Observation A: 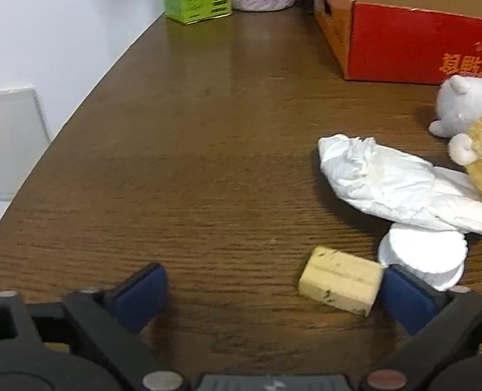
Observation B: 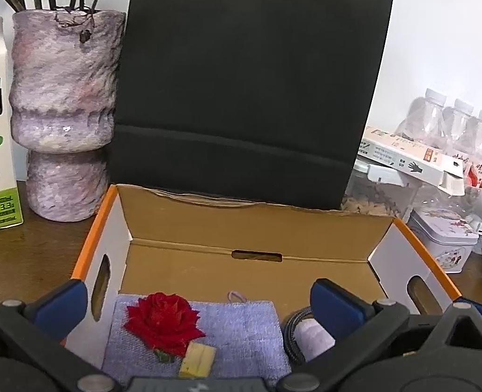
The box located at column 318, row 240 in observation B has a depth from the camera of 39.4 cm.
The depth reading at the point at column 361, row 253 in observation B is 41.3 cm.
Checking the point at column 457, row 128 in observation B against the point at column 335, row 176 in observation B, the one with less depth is the point at column 335, row 176 in observation B.
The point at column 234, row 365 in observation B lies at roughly 24.6 cm from the camera.
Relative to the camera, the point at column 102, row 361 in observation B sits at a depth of 22.3 cm.
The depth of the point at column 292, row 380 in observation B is 6.2 cm.
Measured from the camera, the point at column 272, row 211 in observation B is 36.9 cm away.
